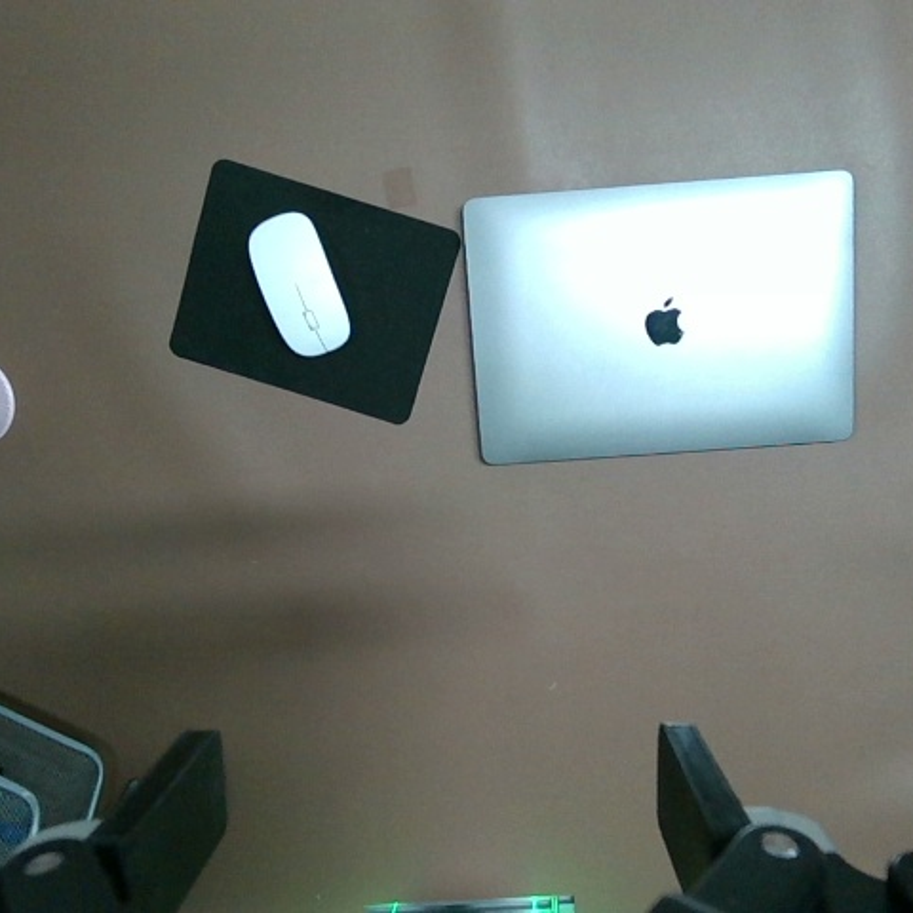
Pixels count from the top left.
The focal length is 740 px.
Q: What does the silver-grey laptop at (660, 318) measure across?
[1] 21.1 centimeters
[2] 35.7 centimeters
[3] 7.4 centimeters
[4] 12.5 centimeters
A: [1] 21.1 centimeters
